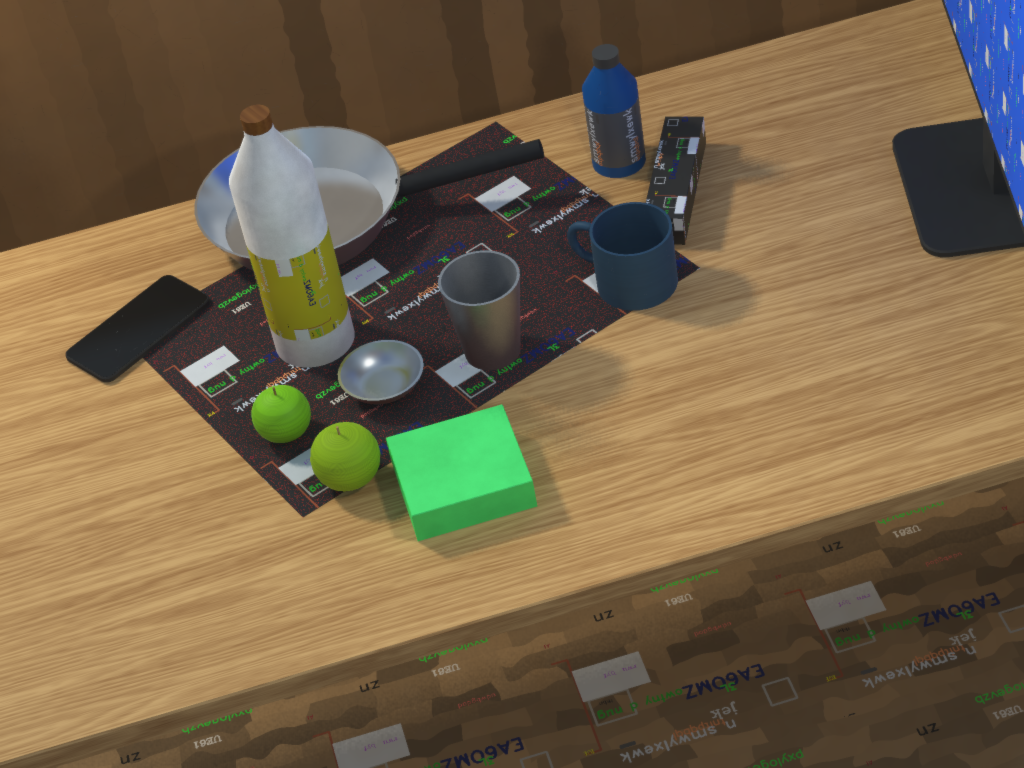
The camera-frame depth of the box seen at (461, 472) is 222 cm.
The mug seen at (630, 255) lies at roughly 236 cm from the camera.
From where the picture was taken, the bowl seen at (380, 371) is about 239 cm away.
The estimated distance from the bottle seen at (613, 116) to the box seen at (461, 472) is 51 cm.
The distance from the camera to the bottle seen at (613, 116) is 252 cm.
